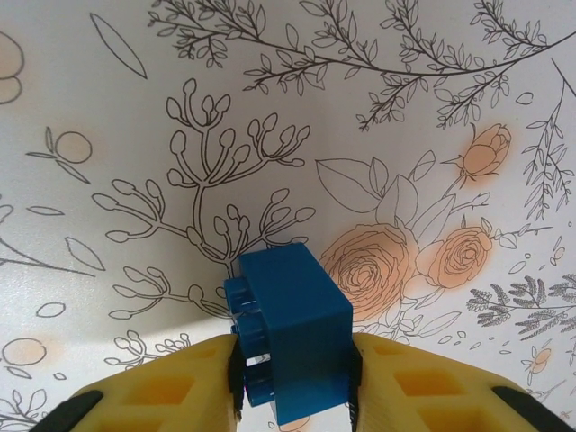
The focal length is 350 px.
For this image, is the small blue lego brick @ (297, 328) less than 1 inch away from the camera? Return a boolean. False
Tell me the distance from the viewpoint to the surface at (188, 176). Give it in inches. 3.3 inches.
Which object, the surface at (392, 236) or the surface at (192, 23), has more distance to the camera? The surface at (392, 236).
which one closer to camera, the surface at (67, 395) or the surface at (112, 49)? The surface at (112, 49).
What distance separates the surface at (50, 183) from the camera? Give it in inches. 3.0 inches.
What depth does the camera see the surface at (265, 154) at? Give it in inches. 3.5 inches.
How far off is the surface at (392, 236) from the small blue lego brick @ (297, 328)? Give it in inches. 2.1 inches.
